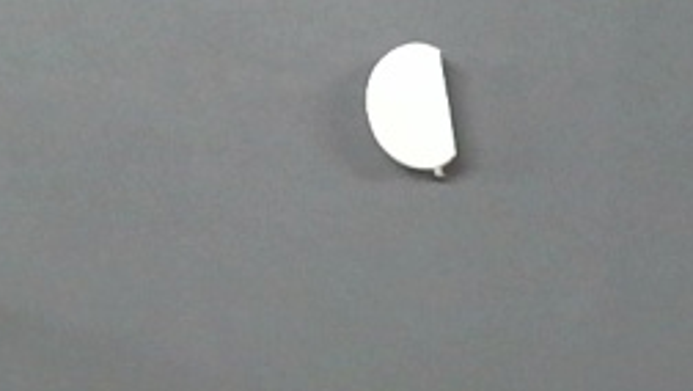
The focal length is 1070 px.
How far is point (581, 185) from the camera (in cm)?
57.8
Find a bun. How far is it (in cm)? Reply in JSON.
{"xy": [411, 108], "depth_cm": 55.4}
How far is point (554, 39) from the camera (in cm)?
56.7
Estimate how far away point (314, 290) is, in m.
0.589
